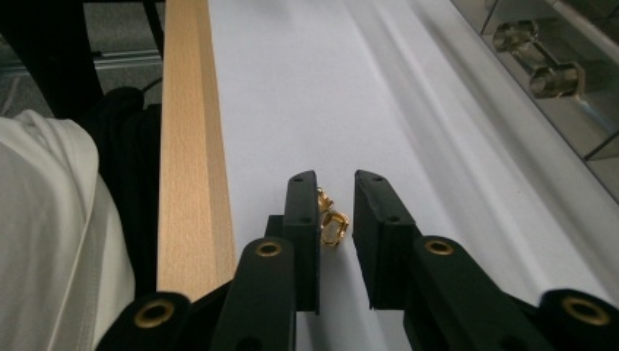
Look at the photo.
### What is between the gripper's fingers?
A small gold-coloured object

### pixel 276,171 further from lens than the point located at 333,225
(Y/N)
Y.

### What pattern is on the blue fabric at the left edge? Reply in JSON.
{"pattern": null, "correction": "The fabric at the left edge is white, not blue, and looks plain."}

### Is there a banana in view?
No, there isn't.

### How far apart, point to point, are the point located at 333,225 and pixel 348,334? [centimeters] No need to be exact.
4

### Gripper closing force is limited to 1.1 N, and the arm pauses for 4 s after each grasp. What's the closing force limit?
The gripper's closing force is limited to 1.1 N.

